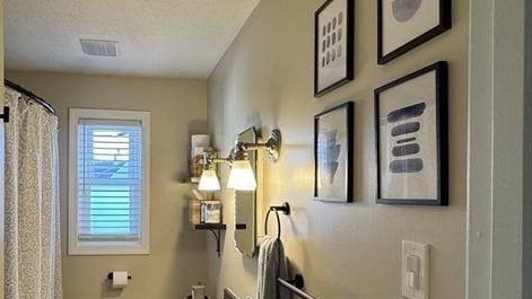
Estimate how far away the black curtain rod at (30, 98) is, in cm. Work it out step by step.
Endpoints: (4, 81), (55, 111)
True size ≈ 34.0 cm
Size in pixels = √((55 - 4)² + (111 - 81)²) = 59 px
Focal length ≈ 440 px
Distance = focal length × true size / size in pixels = 440 × 34.0 / 59 = 253.6 cm
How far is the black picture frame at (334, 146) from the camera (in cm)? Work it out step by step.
Endpoints: (335, 106), (334, 203)
True size ≈ 27.2 cm
Size in pixels = √((335 - 334)² + (203 - 106)²) = 97 px
Distance = focal length × true size / size in pixels = 440 × 27.2 / 97 = 123.4 cm
